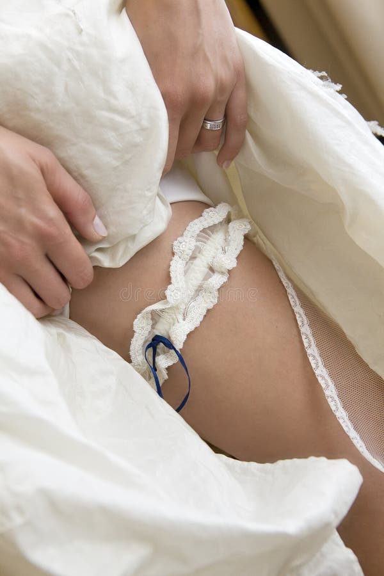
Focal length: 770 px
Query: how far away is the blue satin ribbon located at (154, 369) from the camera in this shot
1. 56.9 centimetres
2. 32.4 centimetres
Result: 1
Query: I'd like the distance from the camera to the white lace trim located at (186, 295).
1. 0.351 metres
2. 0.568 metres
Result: 2
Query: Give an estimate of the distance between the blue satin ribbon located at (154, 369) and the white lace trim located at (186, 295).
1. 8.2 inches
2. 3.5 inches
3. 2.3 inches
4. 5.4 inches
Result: 3
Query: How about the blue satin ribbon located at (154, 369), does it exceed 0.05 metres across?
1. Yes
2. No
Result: 2
